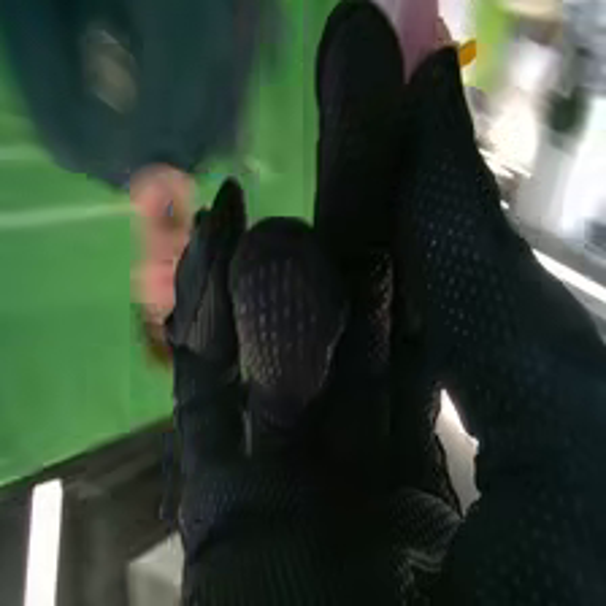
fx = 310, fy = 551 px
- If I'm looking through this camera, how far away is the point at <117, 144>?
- 63.3 cm
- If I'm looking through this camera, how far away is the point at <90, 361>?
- 121.0 cm
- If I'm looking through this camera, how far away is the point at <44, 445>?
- 117.5 cm
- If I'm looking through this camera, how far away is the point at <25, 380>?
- 110.2 cm
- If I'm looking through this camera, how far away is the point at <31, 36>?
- 53.7 cm
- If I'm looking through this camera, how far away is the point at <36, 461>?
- 117.0 cm
